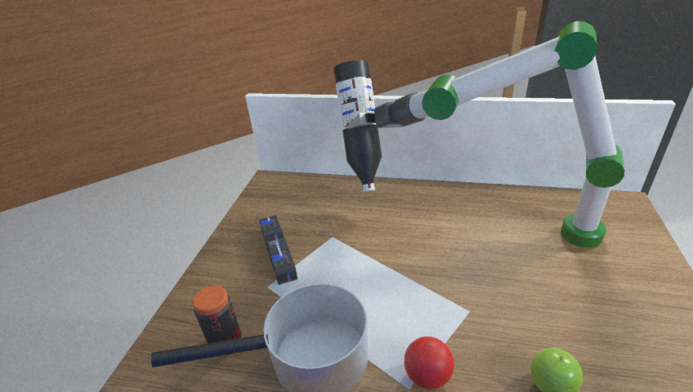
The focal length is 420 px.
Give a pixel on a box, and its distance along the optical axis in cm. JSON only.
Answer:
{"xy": [278, 250], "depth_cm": 93.1}

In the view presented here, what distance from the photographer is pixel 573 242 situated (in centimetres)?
93.3

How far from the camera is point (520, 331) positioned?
2.514ft

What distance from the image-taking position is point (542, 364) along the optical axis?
0.649 meters

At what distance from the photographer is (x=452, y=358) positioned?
26.45 inches

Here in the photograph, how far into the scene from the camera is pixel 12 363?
5.750ft

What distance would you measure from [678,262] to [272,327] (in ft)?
2.720

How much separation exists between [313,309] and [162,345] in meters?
0.290

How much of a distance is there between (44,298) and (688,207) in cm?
331.4

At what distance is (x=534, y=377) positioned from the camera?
25.96 inches

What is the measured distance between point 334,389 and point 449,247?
42.5cm

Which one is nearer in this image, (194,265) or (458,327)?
(458,327)

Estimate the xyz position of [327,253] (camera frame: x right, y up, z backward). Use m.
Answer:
(-0.044, -0.132, -0.970)

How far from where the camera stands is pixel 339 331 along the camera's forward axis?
78.8 centimetres

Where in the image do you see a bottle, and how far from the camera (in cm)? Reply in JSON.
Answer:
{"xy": [350, 105], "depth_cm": 101.3}

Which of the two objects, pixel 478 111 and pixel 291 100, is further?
pixel 291 100

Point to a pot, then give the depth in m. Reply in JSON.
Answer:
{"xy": [301, 340], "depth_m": 0.777}

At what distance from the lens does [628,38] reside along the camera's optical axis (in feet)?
5.535

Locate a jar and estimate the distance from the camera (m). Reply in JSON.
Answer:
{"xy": [216, 314], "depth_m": 0.717}

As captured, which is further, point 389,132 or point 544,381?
point 389,132

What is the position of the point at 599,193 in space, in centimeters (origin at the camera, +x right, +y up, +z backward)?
(51.4, 0.4, -86.4)
